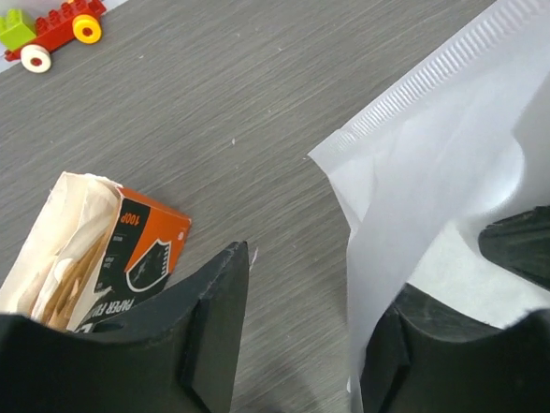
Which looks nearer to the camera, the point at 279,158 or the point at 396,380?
the point at 396,380

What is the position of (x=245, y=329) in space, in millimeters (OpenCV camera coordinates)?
(-28, 118, 393)

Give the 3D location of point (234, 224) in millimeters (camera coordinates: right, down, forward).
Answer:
(-40, 18, 410)

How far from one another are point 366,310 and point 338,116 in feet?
1.089

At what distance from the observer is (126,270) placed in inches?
12.77

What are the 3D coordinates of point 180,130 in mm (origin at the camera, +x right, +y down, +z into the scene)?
(-99, -80, 434)

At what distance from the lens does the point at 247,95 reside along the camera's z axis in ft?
1.409

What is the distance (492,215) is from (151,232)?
0.891 ft

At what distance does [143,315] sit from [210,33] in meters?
0.422

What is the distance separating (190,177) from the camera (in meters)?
0.425

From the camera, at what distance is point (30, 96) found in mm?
466

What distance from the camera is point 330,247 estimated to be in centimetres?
39.3

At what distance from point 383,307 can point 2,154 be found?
498 mm

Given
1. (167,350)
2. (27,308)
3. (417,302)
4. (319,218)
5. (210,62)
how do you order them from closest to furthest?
(167,350) < (417,302) < (27,308) < (319,218) < (210,62)

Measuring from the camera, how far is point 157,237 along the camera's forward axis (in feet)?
1.157

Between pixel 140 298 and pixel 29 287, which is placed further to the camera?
pixel 140 298

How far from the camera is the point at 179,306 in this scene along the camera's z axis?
0.292 feet

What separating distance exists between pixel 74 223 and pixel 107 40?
254 millimetres

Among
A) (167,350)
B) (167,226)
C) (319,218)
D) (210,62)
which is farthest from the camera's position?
(210,62)

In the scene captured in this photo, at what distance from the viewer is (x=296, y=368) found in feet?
1.247

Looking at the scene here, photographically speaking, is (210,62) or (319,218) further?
(210,62)

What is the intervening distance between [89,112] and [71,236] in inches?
7.61

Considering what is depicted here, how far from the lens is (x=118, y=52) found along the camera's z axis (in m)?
0.459
